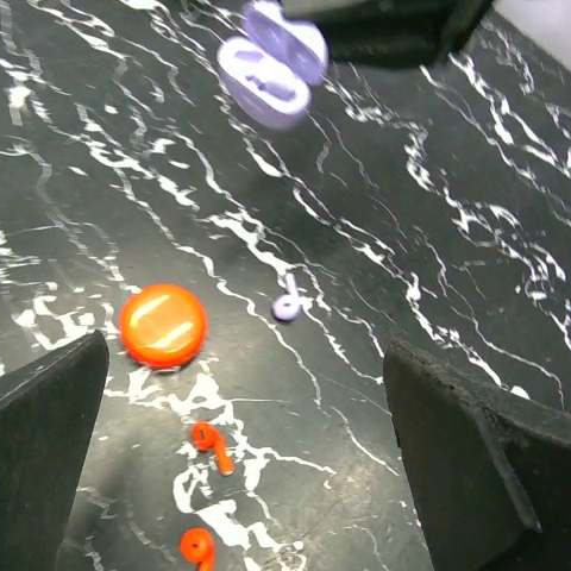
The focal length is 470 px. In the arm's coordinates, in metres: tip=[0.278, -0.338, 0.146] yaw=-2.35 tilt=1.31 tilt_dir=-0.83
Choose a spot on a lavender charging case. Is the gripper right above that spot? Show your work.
Lavender charging case: at (271, 66)
Going straight down, the gripper lands at: (199, 417)
Offset right in the image ≈ 0.013 m
Offset up in the image ≈ 0.142 m
Image right, in the arm's axes = (cos(yaw), sin(yaw)) = (cos(-2.35), sin(-2.35)) = (-0.703, -0.711)
Image up, in the arm's axes = (-sin(yaw), cos(yaw)) = (0.711, -0.703)
Move = offset right × image right + offset up × image up = 0.013 × (-0.703, -0.711) + 0.142 × (0.711, -0.703) = (0.092, -0.109) m
Goal = tip + move = (0.278, -0.338) + (0.092, -0.109) = (0.370, -0.447) m
Length of the move = √(0.092² + (-0.109)²) = 0.143 m
Lined up (within 0.02 m)? 0.143 ≥ 0.02, so no
